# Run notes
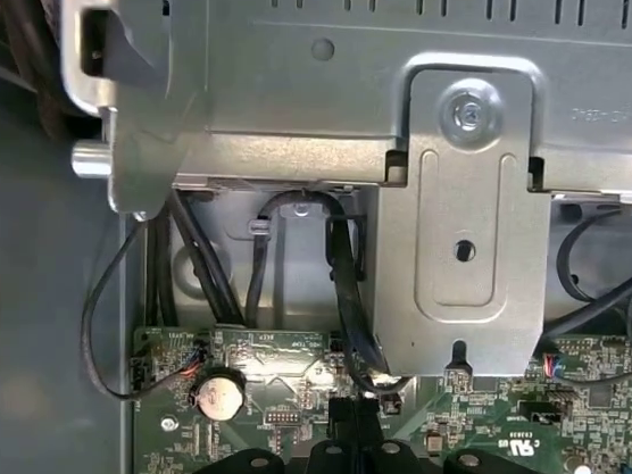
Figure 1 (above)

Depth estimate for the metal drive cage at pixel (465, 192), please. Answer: approximately 4.8 inches
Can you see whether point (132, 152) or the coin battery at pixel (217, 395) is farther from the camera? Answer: the coin battery at pixel (217, 395)
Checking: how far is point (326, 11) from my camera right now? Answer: approximately 4.6 inches
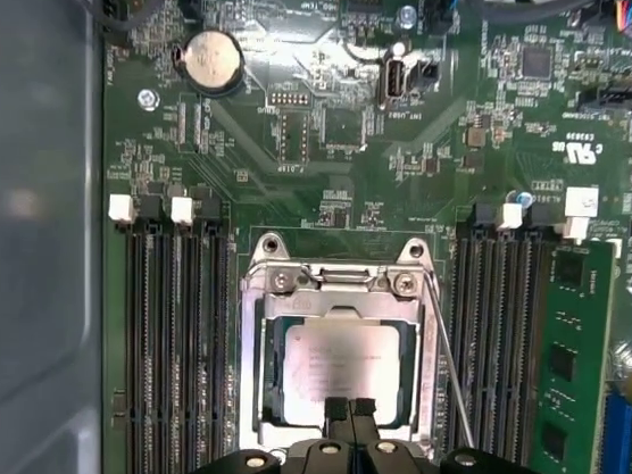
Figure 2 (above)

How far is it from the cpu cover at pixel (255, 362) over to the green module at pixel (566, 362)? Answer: approximately 4.5 inches
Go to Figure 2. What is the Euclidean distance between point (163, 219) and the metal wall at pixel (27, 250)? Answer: approximately 1.6 inches
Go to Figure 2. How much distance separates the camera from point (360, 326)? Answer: approximately 6.6 inches
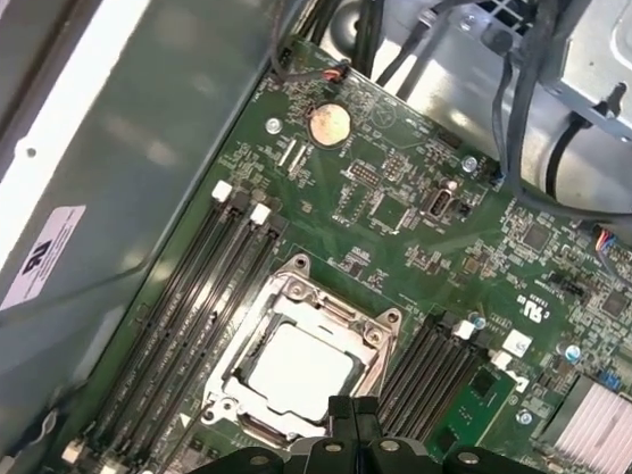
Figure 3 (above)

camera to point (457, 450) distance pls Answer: approximately 4.3 inches
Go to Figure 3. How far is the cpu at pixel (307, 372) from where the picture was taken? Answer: approximately 8.9 inches
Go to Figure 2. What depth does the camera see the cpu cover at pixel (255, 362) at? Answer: approximately 6.8 inches
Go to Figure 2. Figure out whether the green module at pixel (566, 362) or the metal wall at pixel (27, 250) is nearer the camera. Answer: the metal wall
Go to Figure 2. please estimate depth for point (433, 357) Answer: approximately 6.9 inches
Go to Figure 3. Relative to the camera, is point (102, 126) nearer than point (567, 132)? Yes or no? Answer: yes
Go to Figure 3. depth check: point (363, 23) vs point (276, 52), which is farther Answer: point (363, 23)
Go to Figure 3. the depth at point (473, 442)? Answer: approximately 8.2 inches
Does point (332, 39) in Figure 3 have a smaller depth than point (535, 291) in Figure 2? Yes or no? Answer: no
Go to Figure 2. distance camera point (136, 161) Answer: approximately 6.6 inches
